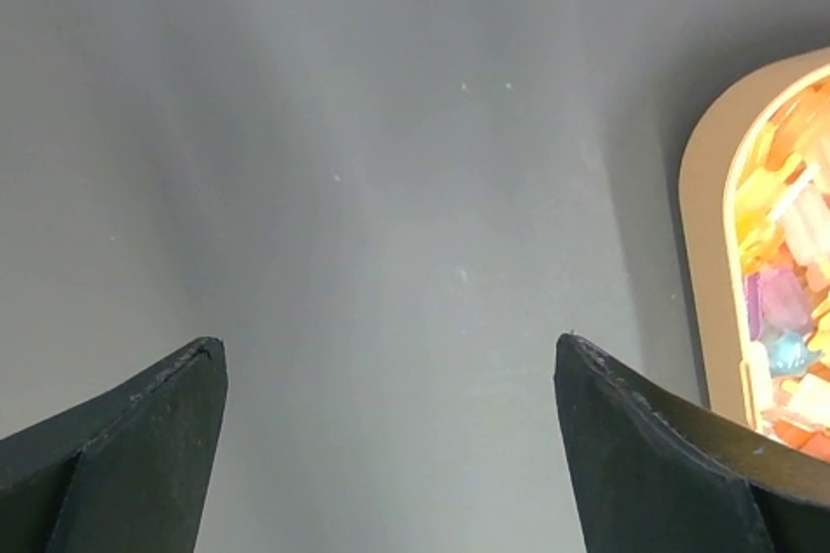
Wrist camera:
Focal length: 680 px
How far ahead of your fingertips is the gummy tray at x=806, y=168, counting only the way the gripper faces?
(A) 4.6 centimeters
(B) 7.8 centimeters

B

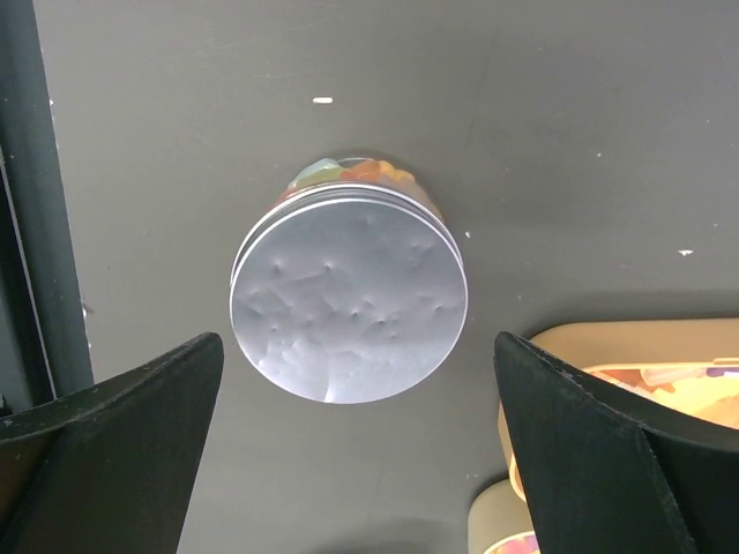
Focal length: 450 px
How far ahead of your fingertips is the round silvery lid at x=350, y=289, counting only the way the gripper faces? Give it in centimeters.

1.7 centimeters

